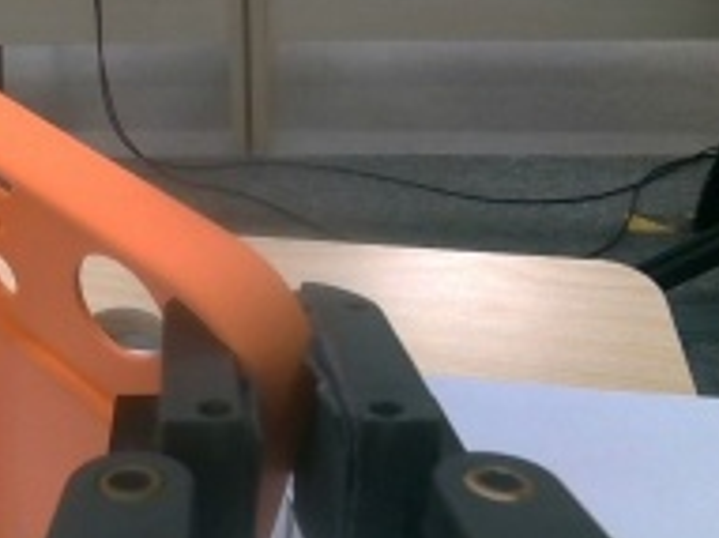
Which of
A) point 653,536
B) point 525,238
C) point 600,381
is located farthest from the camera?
point 525,238

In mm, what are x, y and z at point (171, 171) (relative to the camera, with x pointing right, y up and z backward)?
(-381, 198, -1622)

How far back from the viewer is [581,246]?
1551 millimetres

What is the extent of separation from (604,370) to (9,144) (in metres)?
0.328

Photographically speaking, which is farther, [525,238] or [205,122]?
[205,122]

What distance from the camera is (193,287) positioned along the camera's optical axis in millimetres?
80

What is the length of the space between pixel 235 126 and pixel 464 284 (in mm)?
1254

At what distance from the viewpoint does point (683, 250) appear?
4.391 ft

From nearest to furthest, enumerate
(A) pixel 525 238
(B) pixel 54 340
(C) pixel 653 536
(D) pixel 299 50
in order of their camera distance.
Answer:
(B) pixel 54 340
(C) pixel 653 536
(A) pixel 525 238
(D) pixel 299 50

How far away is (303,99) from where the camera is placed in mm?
1793

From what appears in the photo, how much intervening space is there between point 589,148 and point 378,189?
0.437 metres

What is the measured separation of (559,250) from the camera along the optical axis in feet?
5.055

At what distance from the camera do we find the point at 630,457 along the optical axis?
1.055 ft

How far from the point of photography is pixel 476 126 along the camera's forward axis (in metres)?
1.759

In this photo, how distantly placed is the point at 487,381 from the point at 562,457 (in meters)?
0.041

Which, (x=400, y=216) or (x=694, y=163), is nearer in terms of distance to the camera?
(x=400, y=216)

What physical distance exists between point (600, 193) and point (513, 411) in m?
1.401

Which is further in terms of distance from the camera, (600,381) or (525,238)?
(525,238)

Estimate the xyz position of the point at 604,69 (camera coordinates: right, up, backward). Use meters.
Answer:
(0.511, 0.429, -1.927)

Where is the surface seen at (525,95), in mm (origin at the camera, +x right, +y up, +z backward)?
(334, 363, -1845)

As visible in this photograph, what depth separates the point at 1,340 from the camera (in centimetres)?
13.2

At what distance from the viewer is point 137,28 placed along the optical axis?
1.376 metres

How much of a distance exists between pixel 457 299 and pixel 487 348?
0.032 meters
